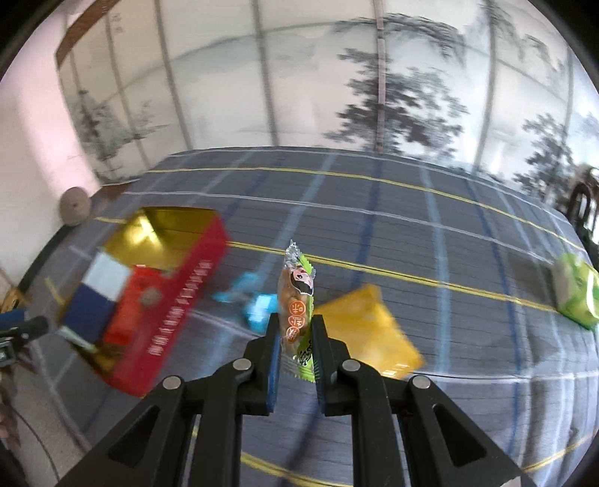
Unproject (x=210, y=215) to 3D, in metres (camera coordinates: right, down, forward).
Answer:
(-0.109, -0.055, 0.278)

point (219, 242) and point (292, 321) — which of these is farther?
point (219, 242)

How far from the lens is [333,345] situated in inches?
3.64

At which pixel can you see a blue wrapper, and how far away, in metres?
(252,306), 0.205 metres

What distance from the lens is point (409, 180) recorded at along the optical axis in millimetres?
379

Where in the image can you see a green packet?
[575,292]

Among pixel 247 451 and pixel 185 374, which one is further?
pixel 185 374

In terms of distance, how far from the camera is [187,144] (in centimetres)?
107.1

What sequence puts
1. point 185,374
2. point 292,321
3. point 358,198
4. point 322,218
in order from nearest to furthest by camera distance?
point 292,321 < point 185,374 < point 322,218 < point 358,198

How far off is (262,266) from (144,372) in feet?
0.576

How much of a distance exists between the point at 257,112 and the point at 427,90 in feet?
2.454

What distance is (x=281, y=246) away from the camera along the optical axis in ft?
0.938

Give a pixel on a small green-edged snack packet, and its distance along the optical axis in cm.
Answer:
[298, 296], 11.9 cm

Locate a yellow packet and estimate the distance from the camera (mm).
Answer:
(370, 330), 181 mm

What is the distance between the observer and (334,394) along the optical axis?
6.7cm

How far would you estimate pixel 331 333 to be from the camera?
0.603 ft

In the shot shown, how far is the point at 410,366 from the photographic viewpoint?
0.533 ft

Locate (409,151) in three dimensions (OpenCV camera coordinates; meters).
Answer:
(0.482, -0.457, 0.812)

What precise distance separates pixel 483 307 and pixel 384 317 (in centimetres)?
13.5

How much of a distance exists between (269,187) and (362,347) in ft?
1.027

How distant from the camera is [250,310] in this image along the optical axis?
8.07 inches
